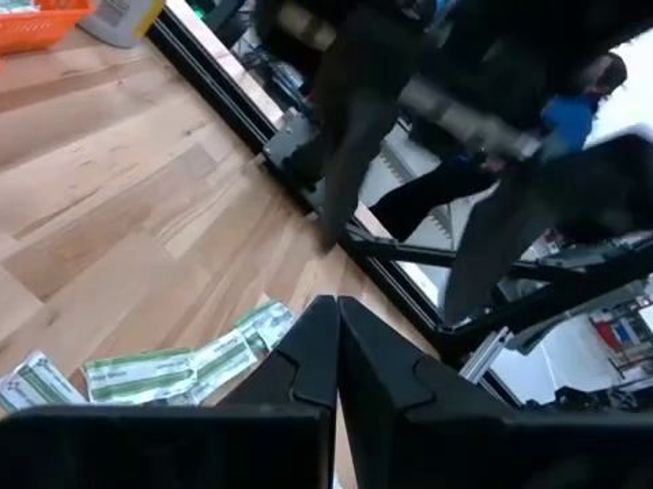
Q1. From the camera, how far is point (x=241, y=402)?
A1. 5.8 centimeters

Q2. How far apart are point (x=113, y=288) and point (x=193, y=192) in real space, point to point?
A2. 16.5 centimeters

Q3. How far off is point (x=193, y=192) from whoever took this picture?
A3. 46.3 centimeters

